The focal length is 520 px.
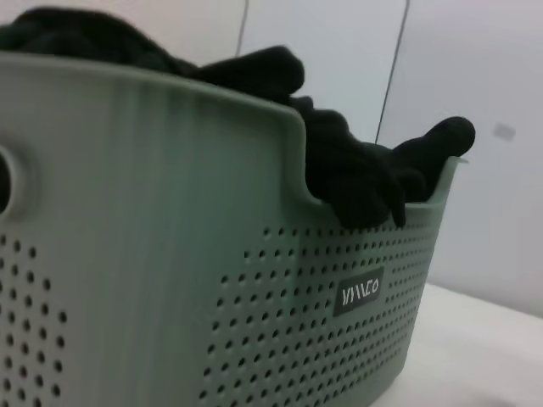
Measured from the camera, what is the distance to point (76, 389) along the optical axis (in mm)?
191

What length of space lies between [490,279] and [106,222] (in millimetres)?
787

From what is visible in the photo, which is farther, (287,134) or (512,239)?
(512,239)

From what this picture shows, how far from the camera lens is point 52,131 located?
182 millimetres

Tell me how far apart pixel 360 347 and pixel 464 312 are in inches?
18.33

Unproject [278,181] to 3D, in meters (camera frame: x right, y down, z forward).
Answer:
(0.005, -0.011, 0.219)

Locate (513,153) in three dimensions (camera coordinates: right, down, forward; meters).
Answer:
(0.385, -0.083, 0.812)

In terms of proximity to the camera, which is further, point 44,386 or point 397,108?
point 397,108

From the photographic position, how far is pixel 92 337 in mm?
187

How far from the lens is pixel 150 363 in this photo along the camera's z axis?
0.192m

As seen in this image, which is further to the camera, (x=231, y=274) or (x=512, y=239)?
(x=512, y=239)

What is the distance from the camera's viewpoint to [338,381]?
30.4 centimetres

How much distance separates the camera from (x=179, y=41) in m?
0.547

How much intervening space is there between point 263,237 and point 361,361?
0.144 meters

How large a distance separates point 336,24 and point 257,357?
597 millimetres

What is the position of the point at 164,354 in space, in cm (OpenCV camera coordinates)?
(-3.8, 5.6, 19.4)

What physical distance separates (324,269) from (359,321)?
2.45 inches

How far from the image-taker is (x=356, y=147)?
229mm

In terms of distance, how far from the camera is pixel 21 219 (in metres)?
0.193

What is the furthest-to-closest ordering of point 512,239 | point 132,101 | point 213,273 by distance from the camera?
point 512,239
point 213,273
point 132,101

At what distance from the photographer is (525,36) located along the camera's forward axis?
2.603 feet

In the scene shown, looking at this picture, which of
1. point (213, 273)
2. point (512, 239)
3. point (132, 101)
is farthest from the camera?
point (512, 239)

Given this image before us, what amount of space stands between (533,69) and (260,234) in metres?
0.736
